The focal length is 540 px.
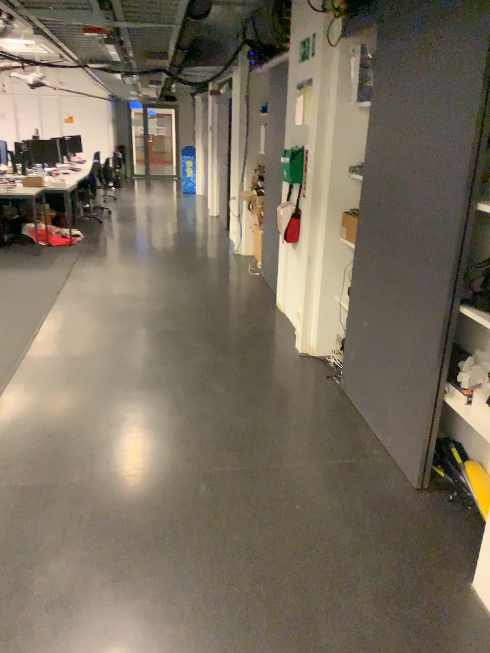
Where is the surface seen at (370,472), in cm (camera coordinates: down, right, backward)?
(71, 59, -253)

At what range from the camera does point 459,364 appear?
2270 mm

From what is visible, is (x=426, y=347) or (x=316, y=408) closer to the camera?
(x=426, y=347)

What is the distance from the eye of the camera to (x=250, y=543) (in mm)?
2080

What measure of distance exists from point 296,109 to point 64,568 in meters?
3.47

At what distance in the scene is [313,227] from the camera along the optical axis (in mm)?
3740

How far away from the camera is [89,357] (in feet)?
12.1

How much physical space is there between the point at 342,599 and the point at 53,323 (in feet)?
10.4

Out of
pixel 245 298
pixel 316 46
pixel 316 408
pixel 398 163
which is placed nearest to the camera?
pixel 398 163

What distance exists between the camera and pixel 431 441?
234 centimetres

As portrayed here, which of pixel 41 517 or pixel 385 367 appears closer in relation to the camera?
pixel 41 517

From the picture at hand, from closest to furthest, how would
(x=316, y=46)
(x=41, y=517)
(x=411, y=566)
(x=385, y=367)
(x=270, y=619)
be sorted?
(x=270, y=619), (x=411, y=566), (x=41, y=517), (x=385, y=367), (x=316, y=46)

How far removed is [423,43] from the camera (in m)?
2.22

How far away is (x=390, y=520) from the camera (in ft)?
7.27

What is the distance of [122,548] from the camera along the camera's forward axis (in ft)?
6.66

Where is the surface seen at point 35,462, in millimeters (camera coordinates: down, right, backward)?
(664, -971, -2525)

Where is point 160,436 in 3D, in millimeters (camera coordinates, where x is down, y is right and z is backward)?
(599, -426, -2775)

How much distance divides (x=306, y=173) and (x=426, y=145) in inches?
65.8

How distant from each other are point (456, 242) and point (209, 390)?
1751mm

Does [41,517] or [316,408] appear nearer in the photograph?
[41,517]

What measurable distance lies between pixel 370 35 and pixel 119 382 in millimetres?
2392

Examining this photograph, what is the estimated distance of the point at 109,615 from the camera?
175cm

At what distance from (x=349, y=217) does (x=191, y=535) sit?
6.41 ft
